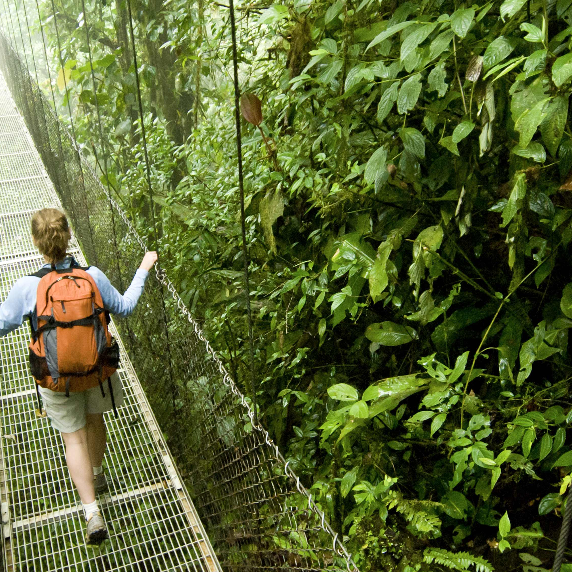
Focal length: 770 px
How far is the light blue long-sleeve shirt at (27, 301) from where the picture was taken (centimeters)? 338.1 centimeters
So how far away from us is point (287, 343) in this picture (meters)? 3.521 meters
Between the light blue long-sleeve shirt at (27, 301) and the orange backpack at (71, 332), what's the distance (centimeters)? 27.8 centimeters
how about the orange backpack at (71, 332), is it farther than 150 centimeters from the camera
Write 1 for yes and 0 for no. 1
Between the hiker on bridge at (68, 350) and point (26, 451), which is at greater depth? Point (26, 451)
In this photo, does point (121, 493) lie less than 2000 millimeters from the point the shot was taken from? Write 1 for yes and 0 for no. 0
